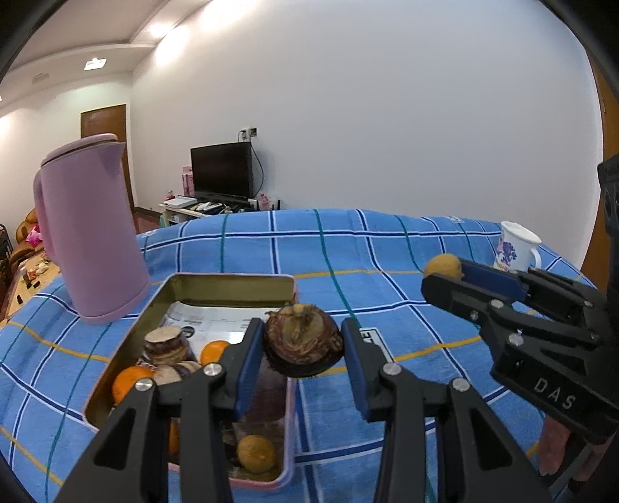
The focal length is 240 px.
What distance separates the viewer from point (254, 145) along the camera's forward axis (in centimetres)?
163.1

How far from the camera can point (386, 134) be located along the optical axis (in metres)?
1.139

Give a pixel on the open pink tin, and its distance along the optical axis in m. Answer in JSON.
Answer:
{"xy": [228, 286], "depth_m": 0.254}

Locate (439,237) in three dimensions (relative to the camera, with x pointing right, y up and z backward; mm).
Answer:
(255, 51, -389)

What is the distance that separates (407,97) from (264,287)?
4.400ft

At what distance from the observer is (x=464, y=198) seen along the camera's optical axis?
104.0 cm

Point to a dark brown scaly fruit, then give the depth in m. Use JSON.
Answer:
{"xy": [304, 339], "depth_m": 0.103}

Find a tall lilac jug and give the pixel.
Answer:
(89, 228)

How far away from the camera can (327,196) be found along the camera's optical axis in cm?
150.2

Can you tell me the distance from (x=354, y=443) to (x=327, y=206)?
1.498 m

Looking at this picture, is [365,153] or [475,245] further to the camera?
[365,153]

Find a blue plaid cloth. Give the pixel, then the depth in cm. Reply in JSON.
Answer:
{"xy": [387, 252], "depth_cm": 37.5}

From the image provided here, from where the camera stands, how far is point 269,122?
4.868ft

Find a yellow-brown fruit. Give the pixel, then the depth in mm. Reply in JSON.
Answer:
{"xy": [255, 453], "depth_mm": 108}

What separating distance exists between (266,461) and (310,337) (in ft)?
0.292

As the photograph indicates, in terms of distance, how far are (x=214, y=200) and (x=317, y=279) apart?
185.1cm

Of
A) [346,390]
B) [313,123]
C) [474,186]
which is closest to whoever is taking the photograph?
[346,390]

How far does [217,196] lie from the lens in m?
1.874

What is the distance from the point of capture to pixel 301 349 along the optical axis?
10.0 cm

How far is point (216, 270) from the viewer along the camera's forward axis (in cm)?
32.8

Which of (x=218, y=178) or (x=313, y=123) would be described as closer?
(x=313, y=123)

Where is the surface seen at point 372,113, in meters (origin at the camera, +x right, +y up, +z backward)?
(0.400, 0.874, -1.122)
